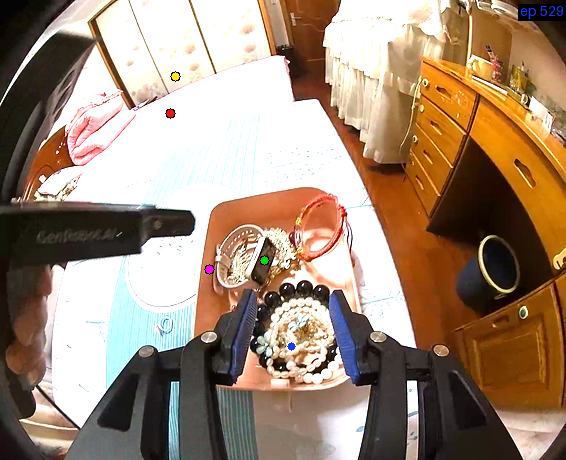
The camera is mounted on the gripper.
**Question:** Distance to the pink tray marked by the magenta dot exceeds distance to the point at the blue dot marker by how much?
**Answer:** 2.8cm

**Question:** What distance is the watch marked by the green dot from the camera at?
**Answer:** 19.3cm

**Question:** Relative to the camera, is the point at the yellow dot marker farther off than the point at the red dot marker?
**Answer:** yep

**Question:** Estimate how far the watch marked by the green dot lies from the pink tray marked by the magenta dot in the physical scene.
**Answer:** 5.4cm

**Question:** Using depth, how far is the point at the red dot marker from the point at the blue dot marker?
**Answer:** 147.3cm

